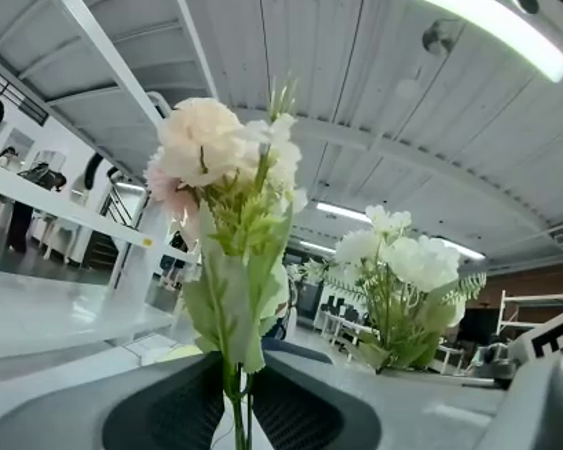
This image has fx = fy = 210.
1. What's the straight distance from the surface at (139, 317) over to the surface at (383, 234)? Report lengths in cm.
119 centimetres
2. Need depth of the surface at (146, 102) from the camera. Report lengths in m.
It's about 0.57 metres away.
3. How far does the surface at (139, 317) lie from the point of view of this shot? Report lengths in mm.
Maybe 882 millimetres.
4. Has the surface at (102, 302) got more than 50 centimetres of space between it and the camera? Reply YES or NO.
YES
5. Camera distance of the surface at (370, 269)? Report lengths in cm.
Roughly 25 centimetres.
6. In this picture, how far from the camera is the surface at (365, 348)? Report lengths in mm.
189 millimetres from the camera.
